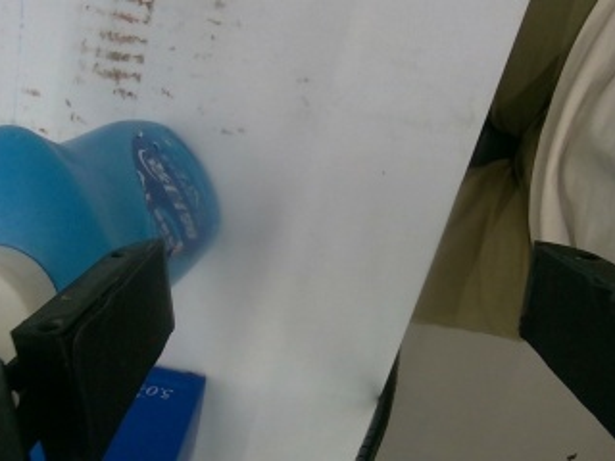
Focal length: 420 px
Which of the surface at (602, 331) and the surface at (416, 227) is the camera farther from? Answer: the surface at (416, 227)
Is the surface at (569, 231) nearer the camera than the bottle at pixel (70, 206) is? True or false? Answer: false
Between the surface at (33, 216) and the surface at (241, 279), what's closest to the camera? Answer: The surface at (33, 216) is nearer the lens.
Camera-to-surface at (22, 70) range? Give it in cm. Answer: Its depth is about 26.3 cm.
Estimate the true distance between the bottle at pixel (70, 206) and the surface at (33, 216). Give it in cm. Answer: About 1.1 cm apart.
Work out how far the surface at (558, 123) is from the camera's viewpoint. Give it in cm. Answer: 33.8 cm from the camera.
